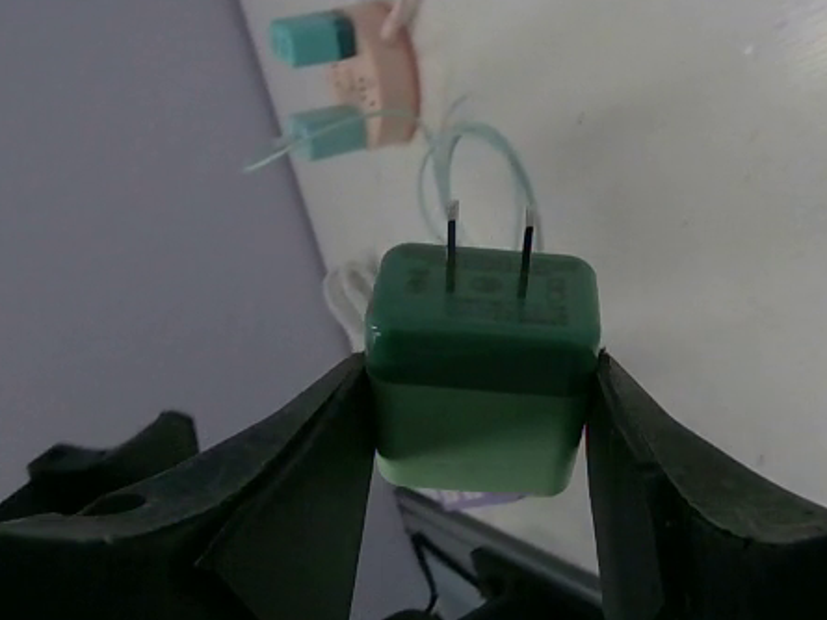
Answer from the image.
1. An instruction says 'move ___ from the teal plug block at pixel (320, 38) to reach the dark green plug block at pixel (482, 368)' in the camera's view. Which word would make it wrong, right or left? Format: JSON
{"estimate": "left"}
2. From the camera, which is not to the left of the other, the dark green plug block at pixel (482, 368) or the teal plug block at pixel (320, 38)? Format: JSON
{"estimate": "the dark green plug block"}
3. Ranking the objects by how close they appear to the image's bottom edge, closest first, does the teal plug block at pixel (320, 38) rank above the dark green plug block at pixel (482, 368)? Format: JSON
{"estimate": "no"}
